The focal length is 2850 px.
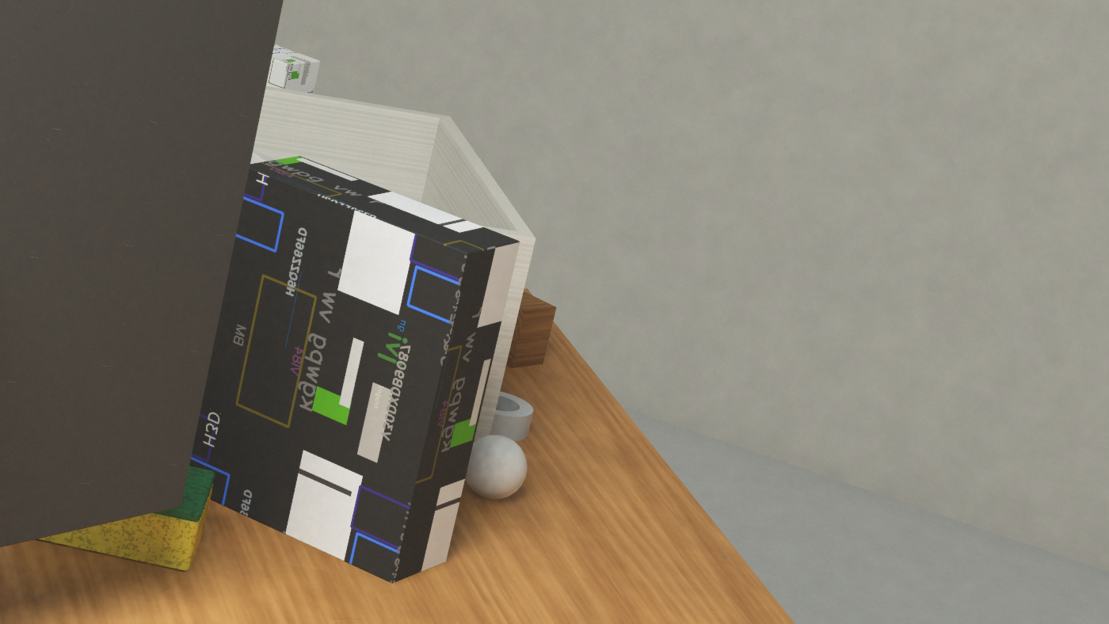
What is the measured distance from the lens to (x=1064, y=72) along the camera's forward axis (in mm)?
4569

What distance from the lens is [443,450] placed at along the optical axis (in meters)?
1.73

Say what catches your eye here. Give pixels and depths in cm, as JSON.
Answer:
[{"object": "box", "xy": [351, 365], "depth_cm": 172.4}]

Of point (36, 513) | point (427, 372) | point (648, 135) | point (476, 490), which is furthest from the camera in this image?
point (648, 135)

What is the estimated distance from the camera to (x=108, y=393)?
1499 mm

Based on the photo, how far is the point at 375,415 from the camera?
172.0cm

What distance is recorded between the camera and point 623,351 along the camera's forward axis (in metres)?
4.93

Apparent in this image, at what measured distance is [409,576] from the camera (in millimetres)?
1748

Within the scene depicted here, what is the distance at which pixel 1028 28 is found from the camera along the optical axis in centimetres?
457.5

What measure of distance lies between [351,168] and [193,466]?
427mm

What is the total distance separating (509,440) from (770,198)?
292.4cm

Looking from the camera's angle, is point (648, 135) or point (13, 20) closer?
point (13, 20)

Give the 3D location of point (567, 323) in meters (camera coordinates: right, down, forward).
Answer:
(0.023, 0.020, 4.954)

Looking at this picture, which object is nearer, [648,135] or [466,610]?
[466,610]

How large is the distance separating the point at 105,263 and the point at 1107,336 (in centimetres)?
336.5

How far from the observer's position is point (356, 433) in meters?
1.73

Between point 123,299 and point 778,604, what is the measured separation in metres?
0.55

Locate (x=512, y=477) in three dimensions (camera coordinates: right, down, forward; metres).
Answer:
(-0.028, 0.110, 1.887)
